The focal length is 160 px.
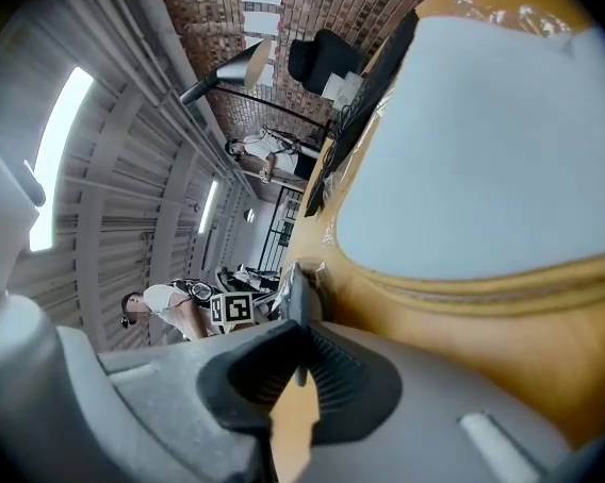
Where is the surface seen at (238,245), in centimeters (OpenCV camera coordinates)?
(-193.9, 11.2, 465.6)

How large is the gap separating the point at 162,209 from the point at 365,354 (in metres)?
3.567

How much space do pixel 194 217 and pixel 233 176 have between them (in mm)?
1682

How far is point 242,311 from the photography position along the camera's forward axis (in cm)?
30.7

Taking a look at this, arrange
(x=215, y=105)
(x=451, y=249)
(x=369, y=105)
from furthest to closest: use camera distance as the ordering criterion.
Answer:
1. (x=215, y=105)
2. (x=369, y=105)
3. (x=451, y=249)

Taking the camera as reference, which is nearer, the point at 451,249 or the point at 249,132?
the point at 451,249

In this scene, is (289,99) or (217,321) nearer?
(217,321)

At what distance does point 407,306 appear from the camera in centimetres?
8.8

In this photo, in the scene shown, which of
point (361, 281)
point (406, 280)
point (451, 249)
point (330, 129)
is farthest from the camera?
point (330, 129)

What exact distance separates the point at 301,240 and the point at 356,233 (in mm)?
387

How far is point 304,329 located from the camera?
10.0cm

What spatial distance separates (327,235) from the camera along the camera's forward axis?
271 mm

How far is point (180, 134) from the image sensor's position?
7.185ft

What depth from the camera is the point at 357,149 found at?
234mm

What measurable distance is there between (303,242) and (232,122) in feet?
9.802

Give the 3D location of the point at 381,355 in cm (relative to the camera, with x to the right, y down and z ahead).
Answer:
(3.7, 5.3, 6.1)

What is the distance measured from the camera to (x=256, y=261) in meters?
4.698

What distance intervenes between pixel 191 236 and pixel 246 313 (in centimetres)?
457.1

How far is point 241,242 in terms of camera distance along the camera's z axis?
4672 mm

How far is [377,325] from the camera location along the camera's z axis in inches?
4.20

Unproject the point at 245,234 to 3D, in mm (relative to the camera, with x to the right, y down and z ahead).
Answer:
(-1716, -209, 4697)

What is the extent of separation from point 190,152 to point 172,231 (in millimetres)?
1503

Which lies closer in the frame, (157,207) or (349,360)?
(349,360)
